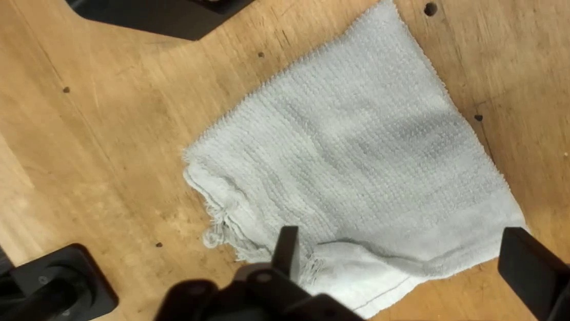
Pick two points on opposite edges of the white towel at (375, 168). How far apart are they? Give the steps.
Real size ~ 21.4 cm
Endpoints: (237, 255), (460, 115)
Size in pixels = sqrt((460 - 237)**2 + (255 - 115)**2) = 263 px
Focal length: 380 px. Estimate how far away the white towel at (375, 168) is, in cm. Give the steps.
Distance from the camera = focal length * real size / size in pixels = 380 * 21.4 / 263 = 30.9 cm
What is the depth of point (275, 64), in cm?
29.9
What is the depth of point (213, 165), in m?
0.307
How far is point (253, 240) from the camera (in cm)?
33.0
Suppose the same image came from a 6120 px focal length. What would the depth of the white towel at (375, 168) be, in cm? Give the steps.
Distance from the camera = focal length * real size / size in pixels = 6120 * 21.4 / 263 = 498.0 cm
